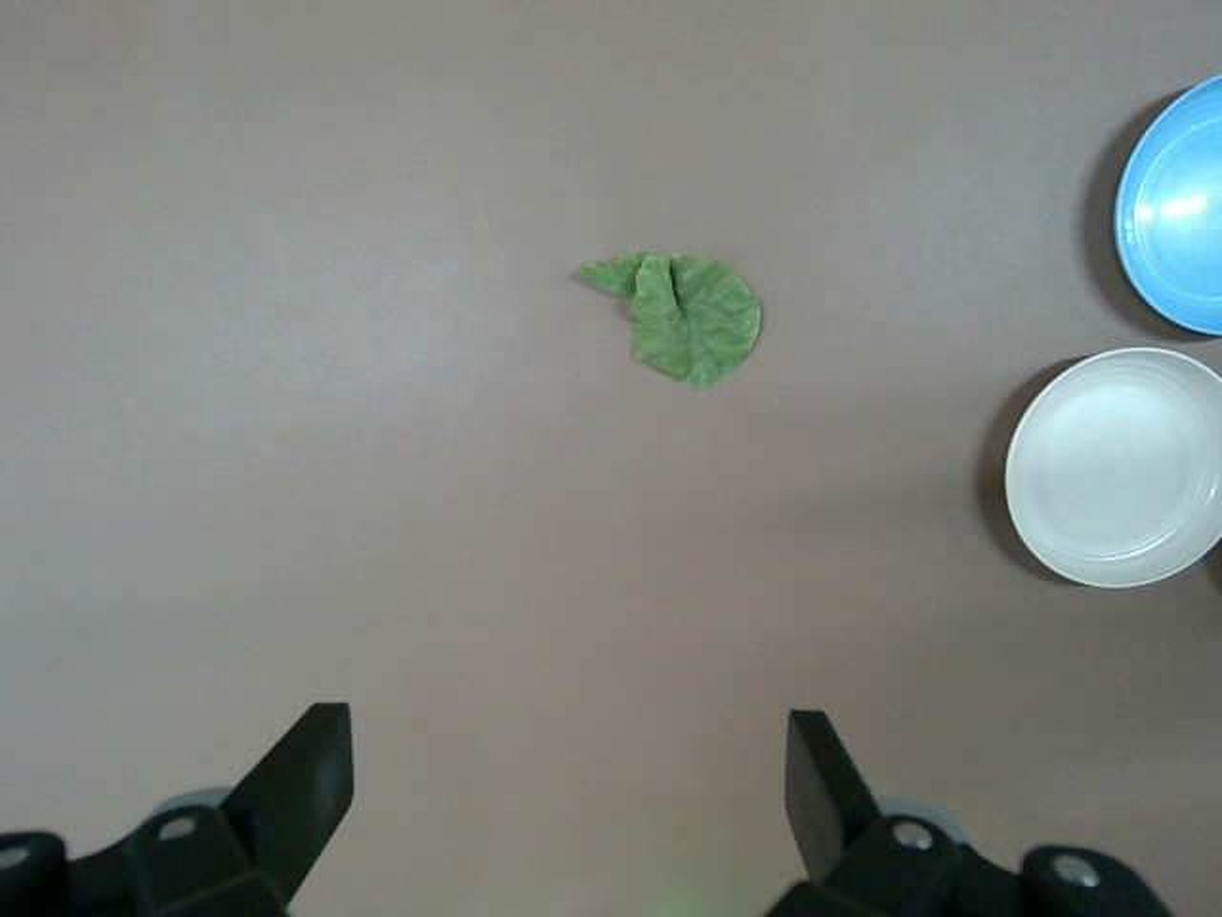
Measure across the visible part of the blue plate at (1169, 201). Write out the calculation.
True span ≈ 15.8 cm
Edge pixels: (1168, 106), (1168, 318)
Apparent span = 318 − 106 = 212 px
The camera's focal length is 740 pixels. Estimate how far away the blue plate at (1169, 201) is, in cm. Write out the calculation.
Depth = focal length × true span / apparent span = 740 × 15.8 / 212 = 55.2 cm
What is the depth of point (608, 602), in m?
0.649
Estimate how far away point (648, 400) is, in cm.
62.0
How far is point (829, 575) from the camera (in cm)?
64.2
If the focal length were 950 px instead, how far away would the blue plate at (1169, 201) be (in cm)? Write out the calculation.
Depth = focal length × true span / apparent span = 950 × 15.8 / 212 = 70.8 cm
